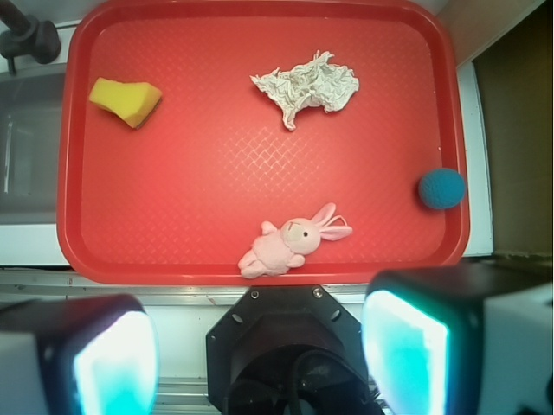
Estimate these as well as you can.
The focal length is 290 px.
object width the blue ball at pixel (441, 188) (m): 0.043
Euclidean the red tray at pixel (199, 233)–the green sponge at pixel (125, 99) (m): 0.145
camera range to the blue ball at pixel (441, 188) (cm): 26.4
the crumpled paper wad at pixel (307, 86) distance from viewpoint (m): 0.274
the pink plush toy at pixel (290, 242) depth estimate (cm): 25.3
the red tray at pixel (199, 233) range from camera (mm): 281
